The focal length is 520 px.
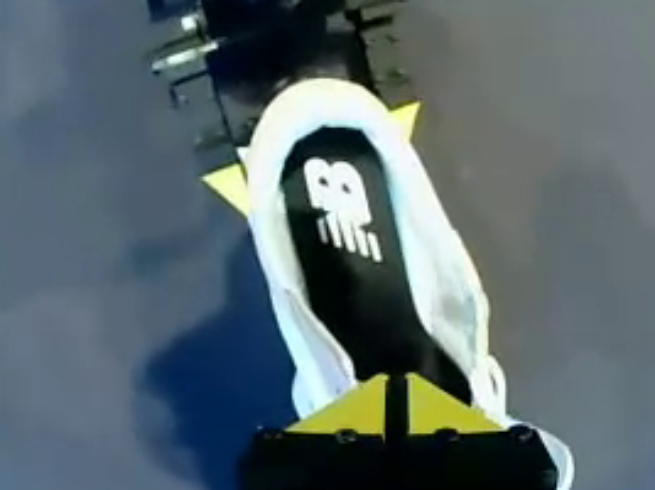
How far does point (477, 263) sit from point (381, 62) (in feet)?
0.47

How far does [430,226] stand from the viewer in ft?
0.80

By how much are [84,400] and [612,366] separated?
37.3 cm

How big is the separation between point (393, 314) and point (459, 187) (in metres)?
0.10

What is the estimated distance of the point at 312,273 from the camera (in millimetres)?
279

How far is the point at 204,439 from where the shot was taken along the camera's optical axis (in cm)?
31.5

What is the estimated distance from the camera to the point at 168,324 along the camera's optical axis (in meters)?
0.31

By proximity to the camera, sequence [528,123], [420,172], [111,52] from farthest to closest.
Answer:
[528,123]
[111,52]
[420,172]

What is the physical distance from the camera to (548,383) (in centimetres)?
33.3

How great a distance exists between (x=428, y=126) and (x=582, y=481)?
0.980 ft

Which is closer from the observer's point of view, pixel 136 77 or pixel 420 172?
pixel 420 172

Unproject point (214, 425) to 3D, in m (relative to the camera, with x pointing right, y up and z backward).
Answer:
(-0.075, -0.117, -0.315)

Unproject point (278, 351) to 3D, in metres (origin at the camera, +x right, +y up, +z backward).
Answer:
(-0.031, -0.066, -0.316)

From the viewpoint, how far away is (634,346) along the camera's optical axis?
0.34 meters

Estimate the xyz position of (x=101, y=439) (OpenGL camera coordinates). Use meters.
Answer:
(-0.155, -0.133, -0.309)

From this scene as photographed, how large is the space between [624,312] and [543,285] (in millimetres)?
76

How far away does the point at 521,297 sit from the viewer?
0.33 m

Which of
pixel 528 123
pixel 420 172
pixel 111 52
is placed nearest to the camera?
pixel 420 172

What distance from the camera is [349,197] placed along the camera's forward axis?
0.27m

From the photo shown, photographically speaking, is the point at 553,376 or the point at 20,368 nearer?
the point at 20,368

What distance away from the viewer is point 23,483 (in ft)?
1.00

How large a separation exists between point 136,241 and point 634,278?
0.35m

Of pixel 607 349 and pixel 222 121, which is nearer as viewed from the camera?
pixel 222 121
